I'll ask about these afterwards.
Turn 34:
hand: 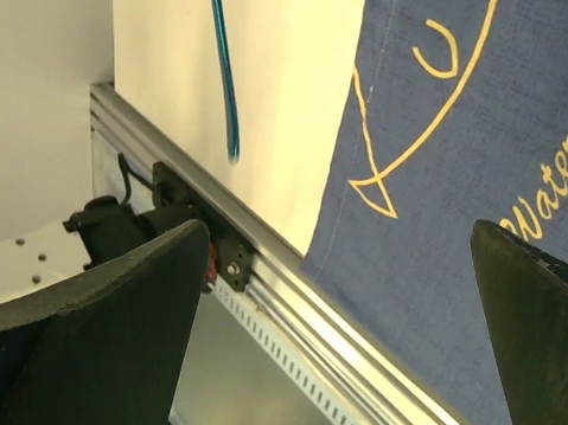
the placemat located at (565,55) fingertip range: 165 millimetres
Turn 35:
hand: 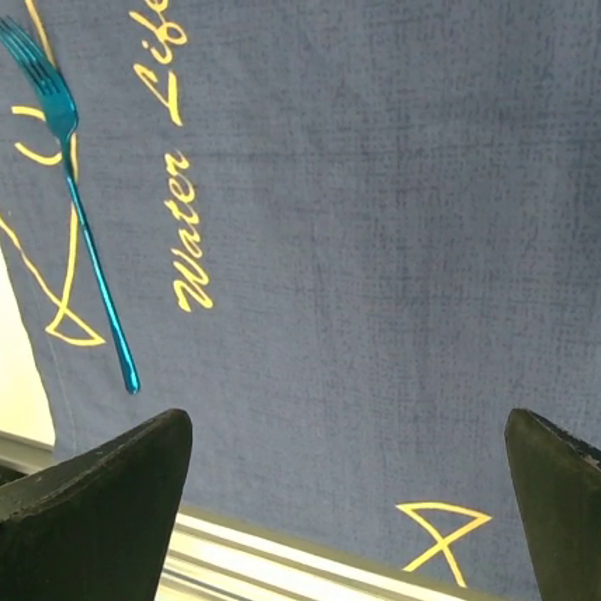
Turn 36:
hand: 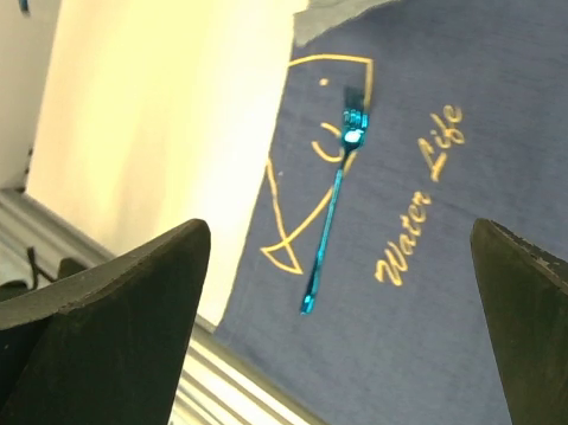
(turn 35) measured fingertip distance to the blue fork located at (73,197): 248 millimetres
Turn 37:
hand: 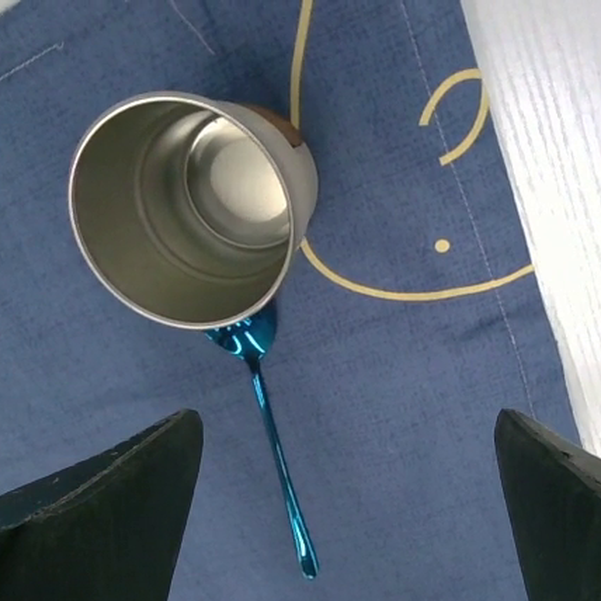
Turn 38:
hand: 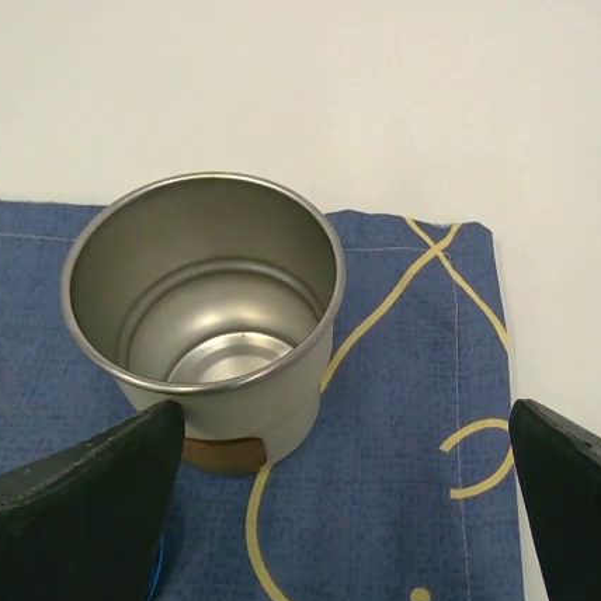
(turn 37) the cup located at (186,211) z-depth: 251 millimetres
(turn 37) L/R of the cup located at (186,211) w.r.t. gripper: Left
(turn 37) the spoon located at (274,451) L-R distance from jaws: Left: 45 millimetres
